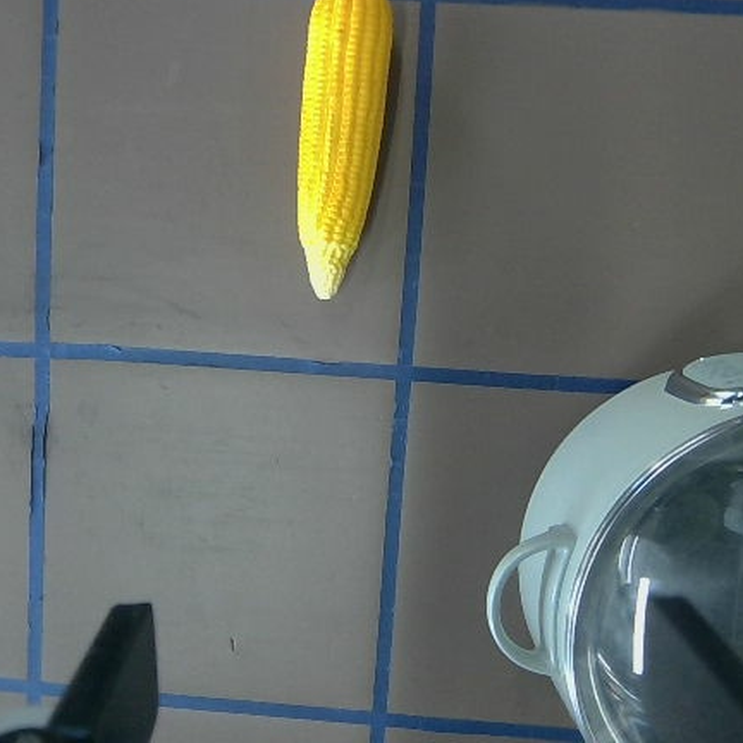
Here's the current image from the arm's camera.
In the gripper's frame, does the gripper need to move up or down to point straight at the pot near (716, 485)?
Down.
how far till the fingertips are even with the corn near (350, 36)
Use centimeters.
32 centimeters.
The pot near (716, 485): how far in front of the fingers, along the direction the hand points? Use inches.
11 inches.
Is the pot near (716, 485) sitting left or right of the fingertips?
Right.
